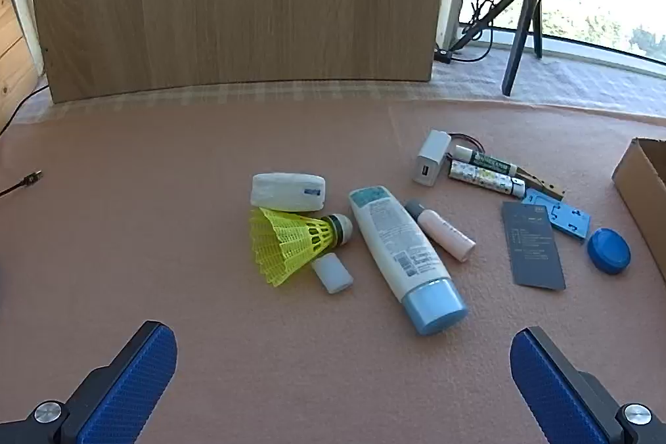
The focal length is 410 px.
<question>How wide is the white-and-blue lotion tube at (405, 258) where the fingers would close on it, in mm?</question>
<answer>approximately 46 millimetres</answer>
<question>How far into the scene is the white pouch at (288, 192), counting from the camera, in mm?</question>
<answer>approximately 298 millimetres</answer>
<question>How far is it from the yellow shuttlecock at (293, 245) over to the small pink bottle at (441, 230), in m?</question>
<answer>approximately 0.129 metres</answer>
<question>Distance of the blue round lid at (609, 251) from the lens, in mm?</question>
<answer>approximately 335 millimetres</answer>
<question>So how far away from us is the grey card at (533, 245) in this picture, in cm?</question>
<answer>approximately 34.9 centimetres</answer>
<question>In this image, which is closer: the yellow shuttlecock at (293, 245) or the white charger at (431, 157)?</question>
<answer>the yellow shuttlecock</answer>
